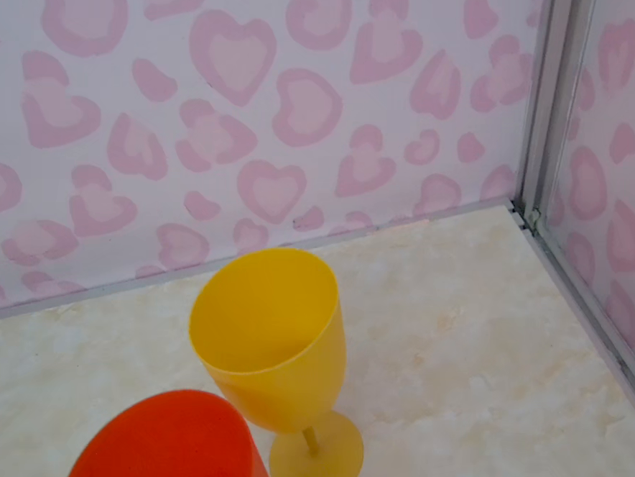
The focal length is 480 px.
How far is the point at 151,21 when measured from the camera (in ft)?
1.452

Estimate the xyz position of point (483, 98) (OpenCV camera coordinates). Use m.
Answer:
(0.173, -0.132, 0.509)

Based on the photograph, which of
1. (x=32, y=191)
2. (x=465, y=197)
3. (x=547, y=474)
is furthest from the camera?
(x=465, y=197)

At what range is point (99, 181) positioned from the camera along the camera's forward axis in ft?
1.689

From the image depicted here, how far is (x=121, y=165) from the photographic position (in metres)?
0.509

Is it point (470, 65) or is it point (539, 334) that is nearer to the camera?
point (539, 334)

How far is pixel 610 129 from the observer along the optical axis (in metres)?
0.437

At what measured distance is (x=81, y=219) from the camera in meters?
0.536

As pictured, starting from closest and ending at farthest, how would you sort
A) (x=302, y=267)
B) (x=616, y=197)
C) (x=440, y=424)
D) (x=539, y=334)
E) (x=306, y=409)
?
(x=306, y=409), (x=302, y=267), (x=440, y=424), (x=539, y=334), (x=616, y=197)

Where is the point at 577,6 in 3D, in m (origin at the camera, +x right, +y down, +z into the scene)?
(0.231, -0.187, 0.438)

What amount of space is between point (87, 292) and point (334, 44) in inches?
14.33

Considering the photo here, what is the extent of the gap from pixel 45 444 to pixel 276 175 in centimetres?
31.9

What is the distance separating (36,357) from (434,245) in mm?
417

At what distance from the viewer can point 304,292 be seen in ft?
0.968

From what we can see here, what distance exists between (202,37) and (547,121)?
0.343m

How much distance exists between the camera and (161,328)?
0.493 meters

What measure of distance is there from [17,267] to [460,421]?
492 mm

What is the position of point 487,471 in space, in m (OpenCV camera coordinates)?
(0.126, 0.162, 0.329)

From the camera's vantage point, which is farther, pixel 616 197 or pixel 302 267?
pixel 616 197

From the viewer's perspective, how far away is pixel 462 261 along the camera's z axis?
488mm

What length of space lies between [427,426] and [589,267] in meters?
0.267

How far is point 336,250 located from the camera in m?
0.536

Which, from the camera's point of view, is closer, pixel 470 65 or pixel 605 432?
pixel 605 432
